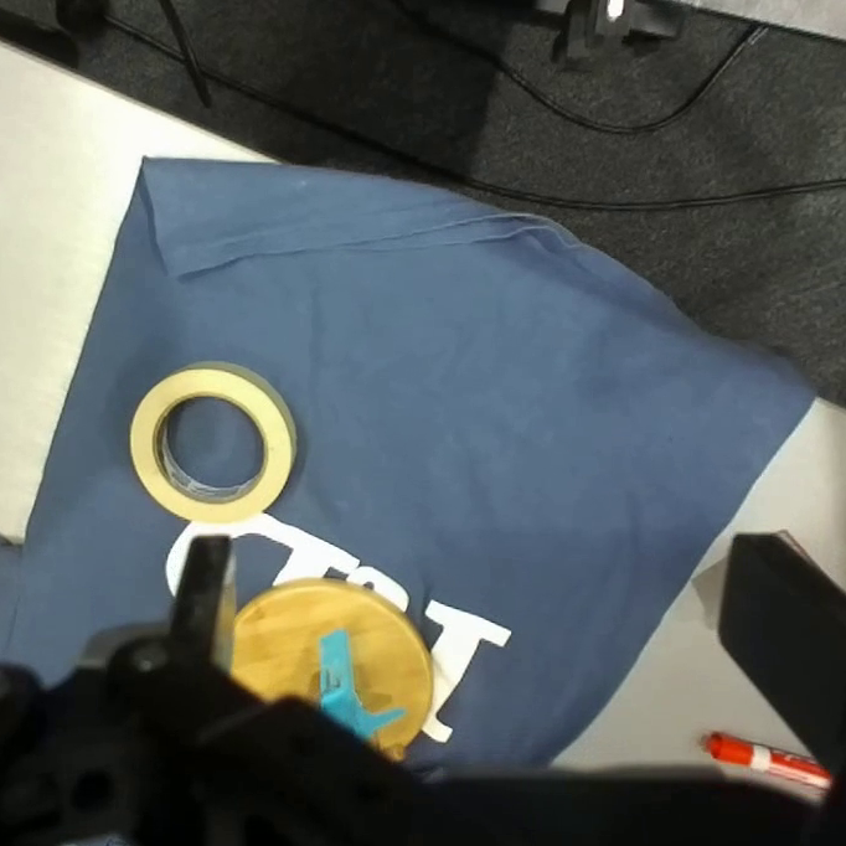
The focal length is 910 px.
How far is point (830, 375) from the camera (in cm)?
128.5
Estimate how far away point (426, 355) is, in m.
0.607
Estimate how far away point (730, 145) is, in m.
1.223
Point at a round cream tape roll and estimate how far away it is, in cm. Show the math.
Pixel: (197, 500)
Endpoints: (130, 442), (294, 442)
Span in the image = 294 - 130 = 164 px
True span ≈ 11.6 cm
Distance = focal length · true span / span in the image = 910 · 11.6 / 164 = 64.4 cm
